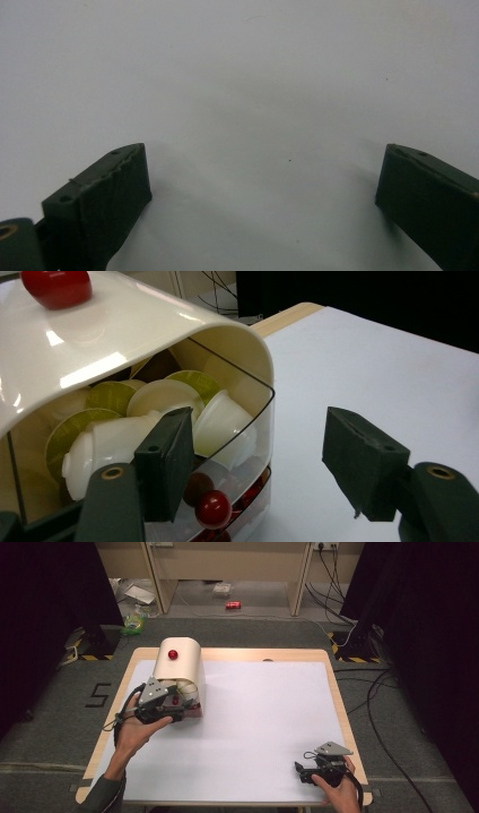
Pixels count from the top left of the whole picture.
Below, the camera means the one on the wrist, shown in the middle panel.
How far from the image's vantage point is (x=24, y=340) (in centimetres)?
9.6

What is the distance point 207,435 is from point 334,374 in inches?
12.62

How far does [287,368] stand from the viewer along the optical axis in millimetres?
415

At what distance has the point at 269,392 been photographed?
0.451 feet

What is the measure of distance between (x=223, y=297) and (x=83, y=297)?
2.020 m

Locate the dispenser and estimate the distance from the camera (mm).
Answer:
(135, 343), 86 mm

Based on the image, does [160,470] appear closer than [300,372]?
Yes

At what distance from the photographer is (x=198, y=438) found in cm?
12.8

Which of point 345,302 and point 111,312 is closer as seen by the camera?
point 111,312

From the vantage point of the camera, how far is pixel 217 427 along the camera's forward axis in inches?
5.17

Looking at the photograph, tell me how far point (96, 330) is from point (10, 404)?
40 mm

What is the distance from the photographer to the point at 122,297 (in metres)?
0.117

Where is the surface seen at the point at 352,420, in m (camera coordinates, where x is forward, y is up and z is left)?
(0.086, -0.005, -0.040)

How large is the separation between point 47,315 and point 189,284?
1.885 m

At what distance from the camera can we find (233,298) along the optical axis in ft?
6.522

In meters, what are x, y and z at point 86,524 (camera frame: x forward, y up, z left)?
(0.050, -0.024, 0.031)

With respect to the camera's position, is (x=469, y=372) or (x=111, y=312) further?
(x=469, y=372)

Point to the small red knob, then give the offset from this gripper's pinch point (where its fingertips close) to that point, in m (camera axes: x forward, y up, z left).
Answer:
(212, 510), offset (-0.008, -0.037, 0.021)

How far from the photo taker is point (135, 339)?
88 mm
